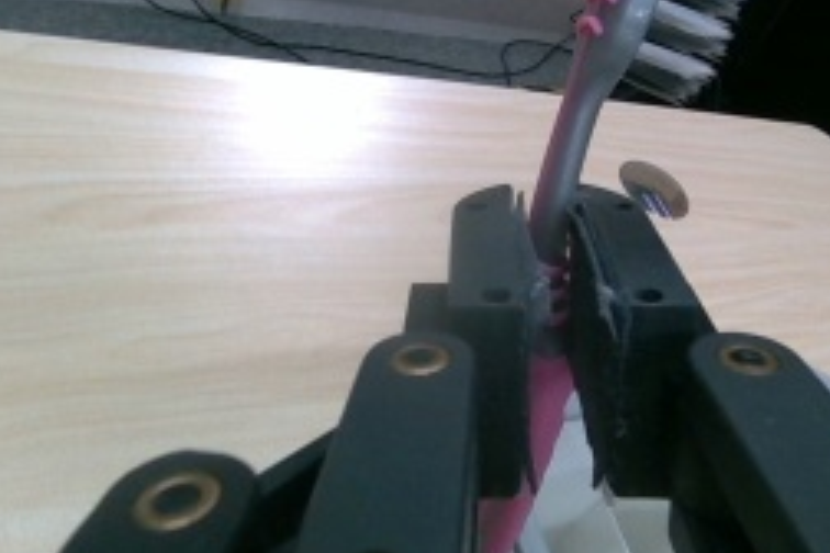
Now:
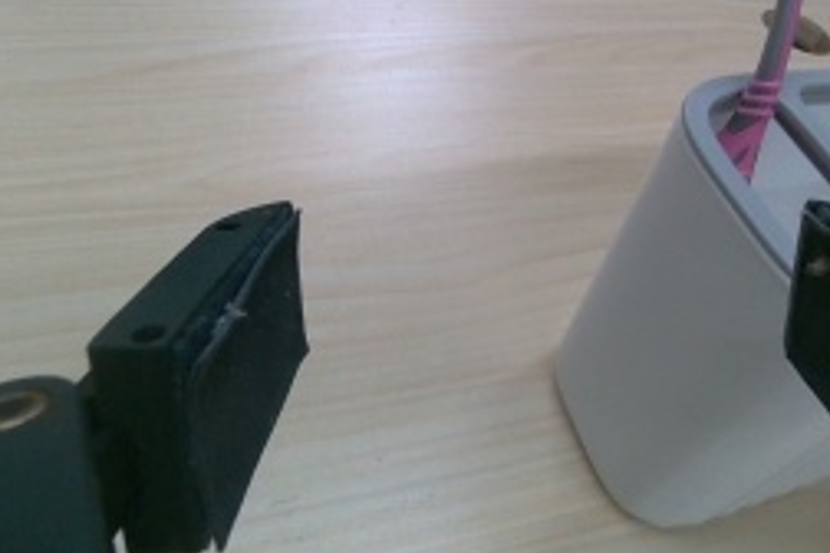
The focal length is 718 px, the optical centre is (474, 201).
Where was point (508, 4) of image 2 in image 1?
[337, 144]
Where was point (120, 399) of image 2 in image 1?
on the gripper
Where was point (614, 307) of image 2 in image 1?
out of view
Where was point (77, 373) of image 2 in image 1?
out of view
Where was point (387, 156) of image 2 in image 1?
[128, 346]
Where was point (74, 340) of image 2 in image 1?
out of view
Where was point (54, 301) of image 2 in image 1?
out of view
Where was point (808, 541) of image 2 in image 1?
out of view
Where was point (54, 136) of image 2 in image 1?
out of view
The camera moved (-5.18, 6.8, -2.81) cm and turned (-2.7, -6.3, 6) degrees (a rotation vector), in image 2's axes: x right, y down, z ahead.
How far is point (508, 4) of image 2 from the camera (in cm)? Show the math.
Same point in image 1: (337, 144)
Lens distortion: small
Without the rotation = (337, 144) rotated by (2.7, 6.3, -6) degrees = (410, 121)
Parallax in y = 121 - 4 = 117 px
Pixels from centre = 121 - 201 = -80 px
Depth = (focal length · move down - pixels from centre · move ahead) / parallax = (718 · 6.8 - (-80) · (-2.81)) / 117 = (4882.4 - 224.8) / 117 = 4657.6 / 117 = 39.8 cm
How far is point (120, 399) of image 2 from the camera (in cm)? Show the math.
Same point in image 1: it moves with the camera, so can't triangulate
Depth ≈ 6.6 cm
